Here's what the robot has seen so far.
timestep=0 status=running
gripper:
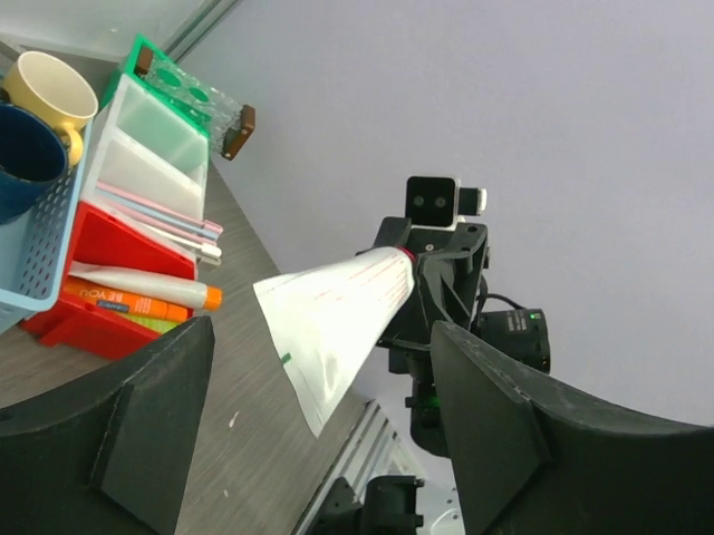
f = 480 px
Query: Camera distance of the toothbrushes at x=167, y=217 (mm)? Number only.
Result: 607
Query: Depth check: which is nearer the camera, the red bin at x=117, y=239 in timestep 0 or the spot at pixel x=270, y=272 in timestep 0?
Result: red bin at x=117, y=239 in timestep 0
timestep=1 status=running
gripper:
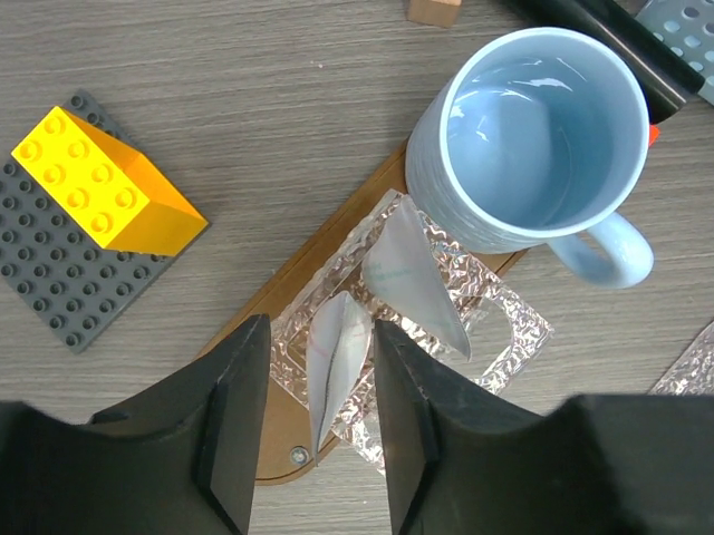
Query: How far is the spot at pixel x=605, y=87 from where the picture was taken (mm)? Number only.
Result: 223
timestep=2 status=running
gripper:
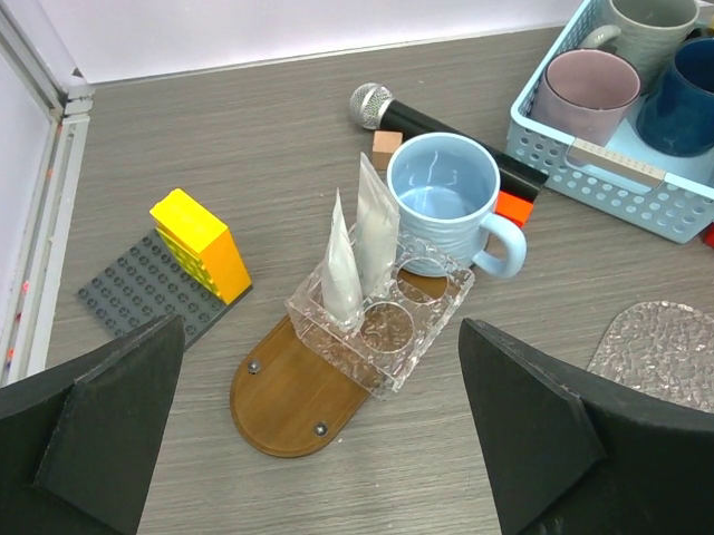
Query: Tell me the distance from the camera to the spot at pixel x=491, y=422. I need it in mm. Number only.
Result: 123
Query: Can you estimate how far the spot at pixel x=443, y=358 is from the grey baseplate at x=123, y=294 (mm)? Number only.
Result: 313
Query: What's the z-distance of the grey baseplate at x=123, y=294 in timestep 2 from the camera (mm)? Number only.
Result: 460
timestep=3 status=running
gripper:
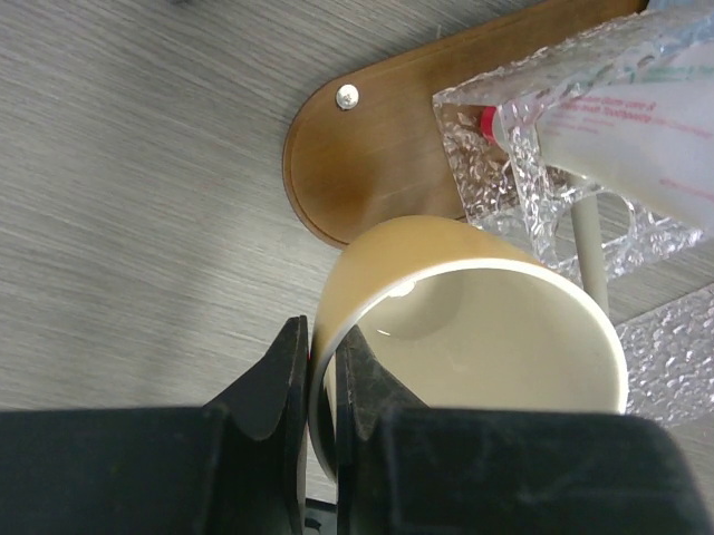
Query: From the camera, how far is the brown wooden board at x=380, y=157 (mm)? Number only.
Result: 264
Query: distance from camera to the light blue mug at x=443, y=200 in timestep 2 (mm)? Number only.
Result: 474
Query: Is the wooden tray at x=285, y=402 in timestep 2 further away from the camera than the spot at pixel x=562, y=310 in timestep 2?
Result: No
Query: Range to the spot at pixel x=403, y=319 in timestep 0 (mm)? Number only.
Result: 327
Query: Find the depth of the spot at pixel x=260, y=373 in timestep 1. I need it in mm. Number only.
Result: 125
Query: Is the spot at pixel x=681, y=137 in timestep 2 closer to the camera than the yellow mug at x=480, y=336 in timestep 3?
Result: No
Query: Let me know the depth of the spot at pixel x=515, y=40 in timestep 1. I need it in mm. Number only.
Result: 211
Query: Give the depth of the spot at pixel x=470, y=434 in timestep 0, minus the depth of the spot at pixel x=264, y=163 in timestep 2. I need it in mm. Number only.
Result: -440
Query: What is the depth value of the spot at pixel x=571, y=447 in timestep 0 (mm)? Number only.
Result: 65
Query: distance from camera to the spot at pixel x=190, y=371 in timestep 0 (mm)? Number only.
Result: 123
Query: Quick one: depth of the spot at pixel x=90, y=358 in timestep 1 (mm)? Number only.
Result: 318
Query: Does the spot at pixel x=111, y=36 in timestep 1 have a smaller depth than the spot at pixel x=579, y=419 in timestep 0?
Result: No
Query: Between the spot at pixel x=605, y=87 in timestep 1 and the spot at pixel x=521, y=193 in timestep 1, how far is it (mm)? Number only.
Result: 83
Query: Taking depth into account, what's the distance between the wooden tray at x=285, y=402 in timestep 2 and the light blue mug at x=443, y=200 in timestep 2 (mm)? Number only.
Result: 242
